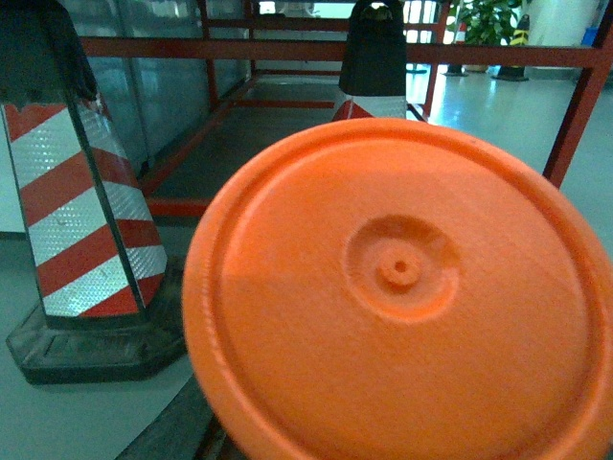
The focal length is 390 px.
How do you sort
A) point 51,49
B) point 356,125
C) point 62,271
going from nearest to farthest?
1. point 356,125
2. point 51,49
3. point 62,271

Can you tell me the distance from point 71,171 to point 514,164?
72.9cm

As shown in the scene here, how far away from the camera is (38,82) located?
584 mm

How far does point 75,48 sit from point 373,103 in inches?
19.39

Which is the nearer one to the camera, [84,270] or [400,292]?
[400,292]

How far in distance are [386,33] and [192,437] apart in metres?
0.697

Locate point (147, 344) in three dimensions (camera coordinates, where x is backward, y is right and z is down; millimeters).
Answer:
(-766, -333, 213)

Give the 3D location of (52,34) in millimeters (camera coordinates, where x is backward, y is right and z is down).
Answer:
(-574, -392, -306)

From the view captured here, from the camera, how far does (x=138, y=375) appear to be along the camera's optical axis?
0.754 m

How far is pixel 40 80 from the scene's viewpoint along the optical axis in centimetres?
58.3

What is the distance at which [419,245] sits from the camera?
0.239 ft

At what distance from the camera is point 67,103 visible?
59.9cm

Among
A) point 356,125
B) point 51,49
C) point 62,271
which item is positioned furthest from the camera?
point 62,271

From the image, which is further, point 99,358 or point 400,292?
point 99,358

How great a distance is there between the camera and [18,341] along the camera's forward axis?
754 millimetres

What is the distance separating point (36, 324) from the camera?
0.780 m

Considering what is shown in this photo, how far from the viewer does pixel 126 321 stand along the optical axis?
77.7cm

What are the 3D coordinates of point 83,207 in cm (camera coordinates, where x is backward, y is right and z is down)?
(-66.8, -40.1, -5.4)

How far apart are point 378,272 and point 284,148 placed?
1.14 inches

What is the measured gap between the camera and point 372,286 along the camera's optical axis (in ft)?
0.235

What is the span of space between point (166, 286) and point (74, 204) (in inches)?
11.47

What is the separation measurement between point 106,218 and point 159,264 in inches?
8.06

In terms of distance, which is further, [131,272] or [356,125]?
[131,272]
